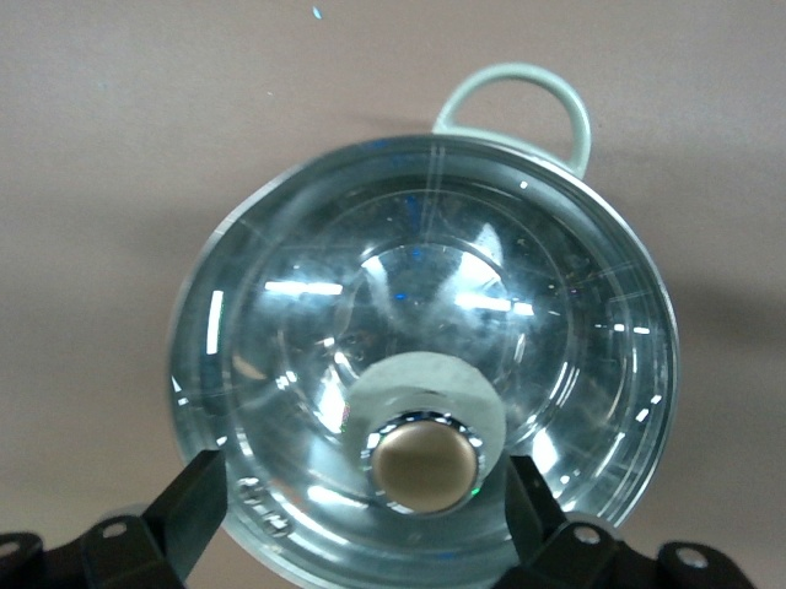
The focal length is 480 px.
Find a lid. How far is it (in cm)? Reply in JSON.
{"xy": [457, 260], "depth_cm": 29.9}
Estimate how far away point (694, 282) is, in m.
0.342
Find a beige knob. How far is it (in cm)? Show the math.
Pixel: (424, 463)
Edge pixels: (379, 443), (471, 488)
Span in the image = √((471 − 379)² + (488 − 443)²) = 102 px
Physical span ≈ 3.6 cm
Distance = focal length × physical span / span in the image = 480 × 3.6 / 102 = 16.9 cm
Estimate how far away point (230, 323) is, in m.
0.236
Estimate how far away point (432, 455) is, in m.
0.163
